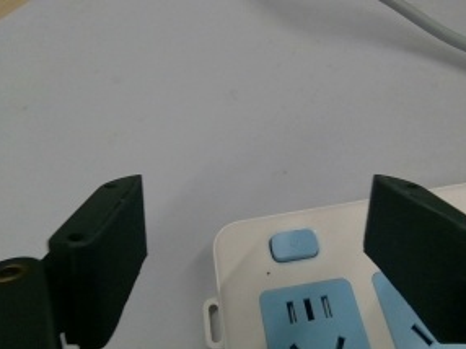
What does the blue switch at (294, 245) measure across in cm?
1.2 centimeters.
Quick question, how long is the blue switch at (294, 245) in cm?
1.8 centimeters.
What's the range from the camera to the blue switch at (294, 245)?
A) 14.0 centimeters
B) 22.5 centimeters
A
